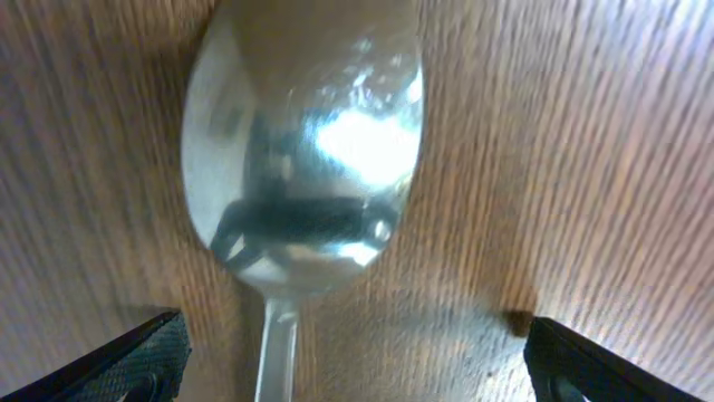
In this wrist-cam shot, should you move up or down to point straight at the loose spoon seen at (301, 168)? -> Head up to aim at the loose spoon.
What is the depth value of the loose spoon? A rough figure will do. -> The camera is 0.07 m from the loose spoon.
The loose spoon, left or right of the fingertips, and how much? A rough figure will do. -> Looks like 0.01 m left.
